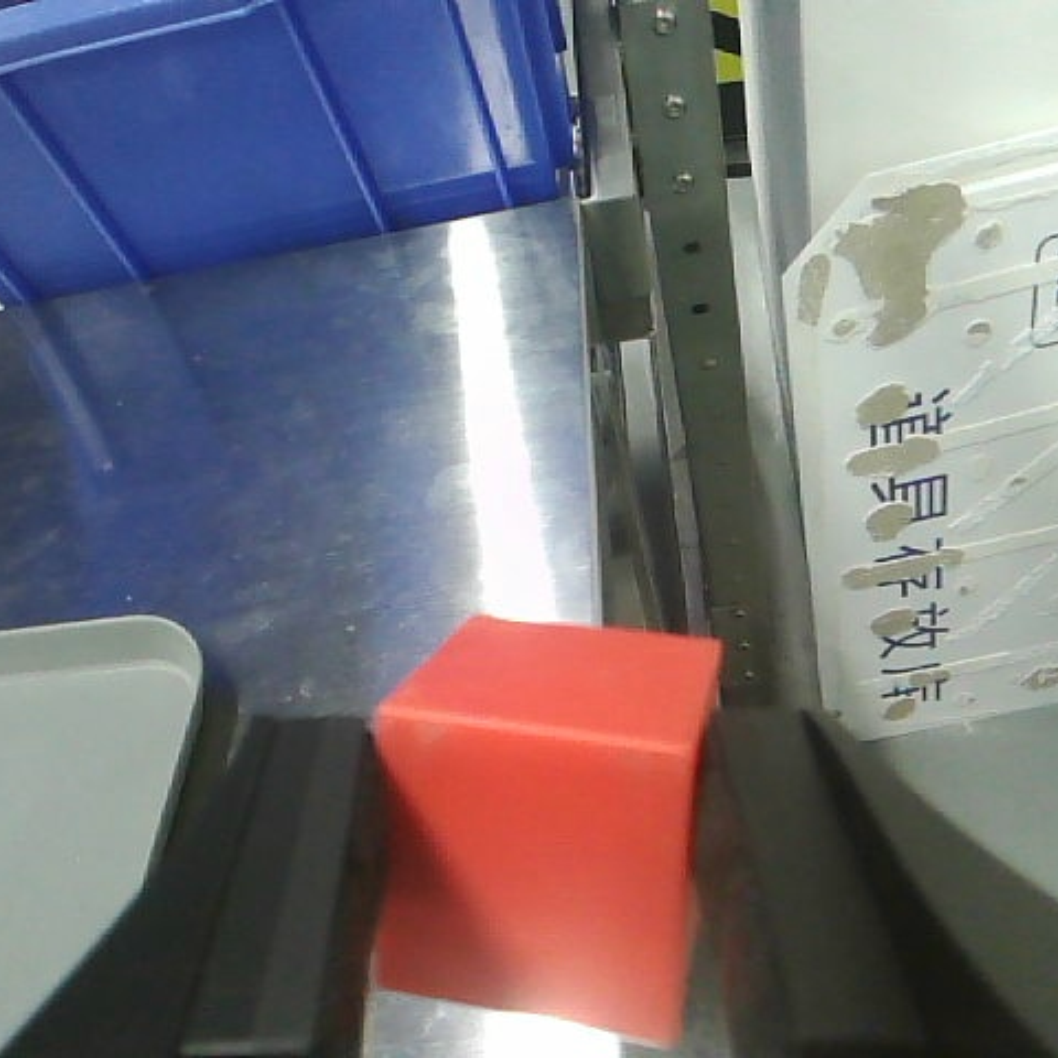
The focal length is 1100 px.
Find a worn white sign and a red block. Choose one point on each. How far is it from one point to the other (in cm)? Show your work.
Worn white sign: at (1001, 422), depth ≈ 87.8 cm
Red block: at (538, 827), depth ≈ 11.0 cm
Difference in the image plane ≈ 37.5 cm
Depth difference = 87.8 - 11.0 = 76.8 cm
Straight-line distance = sqrt(difference in the image plane^2 + depth difference^2) = sqrt(37.5^2 + 76.8^2) = 85.5 cm
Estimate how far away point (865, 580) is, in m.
0.995
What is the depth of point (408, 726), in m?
0.110
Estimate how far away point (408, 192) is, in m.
0.543
